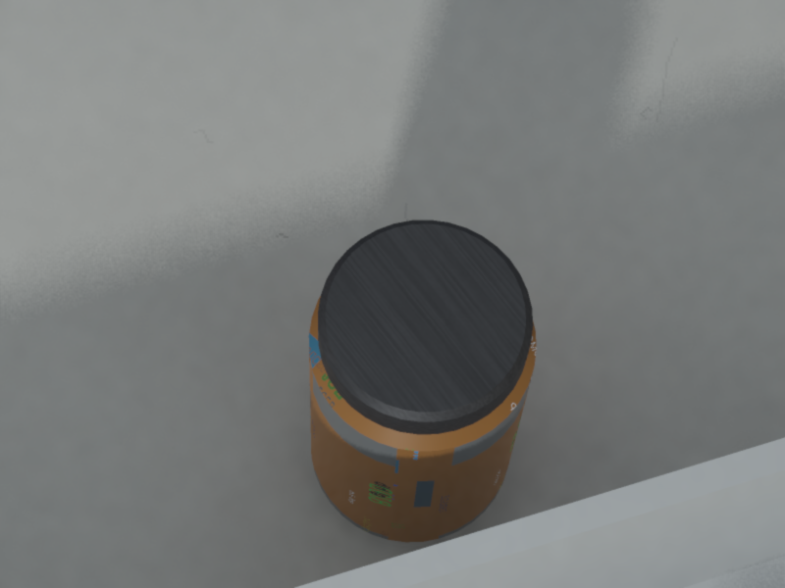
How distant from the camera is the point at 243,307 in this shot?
72.6 centimetres

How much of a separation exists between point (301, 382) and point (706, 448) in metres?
0.13

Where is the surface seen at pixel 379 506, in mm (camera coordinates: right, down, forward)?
(-4, 61, 663)

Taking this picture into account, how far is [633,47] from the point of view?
762mm

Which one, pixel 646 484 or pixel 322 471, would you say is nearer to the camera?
pixel 646 484

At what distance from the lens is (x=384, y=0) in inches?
30.16

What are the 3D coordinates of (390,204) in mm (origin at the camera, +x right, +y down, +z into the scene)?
(-1, -29, 740)

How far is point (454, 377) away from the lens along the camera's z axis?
592mm

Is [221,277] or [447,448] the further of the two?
[221,277]

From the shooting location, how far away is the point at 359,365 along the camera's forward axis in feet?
1.94

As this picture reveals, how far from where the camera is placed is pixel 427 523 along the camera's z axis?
0.68 meters

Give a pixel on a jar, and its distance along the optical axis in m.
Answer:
(418,378), 0.592 m

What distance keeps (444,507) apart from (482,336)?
83 millimetres

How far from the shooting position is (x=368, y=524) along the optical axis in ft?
2.25

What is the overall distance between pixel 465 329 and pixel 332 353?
0.115 feet

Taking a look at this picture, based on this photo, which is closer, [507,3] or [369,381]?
[369,381]

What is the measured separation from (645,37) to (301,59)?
11.4 centimetres

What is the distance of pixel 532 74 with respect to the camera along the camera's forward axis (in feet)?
2.49
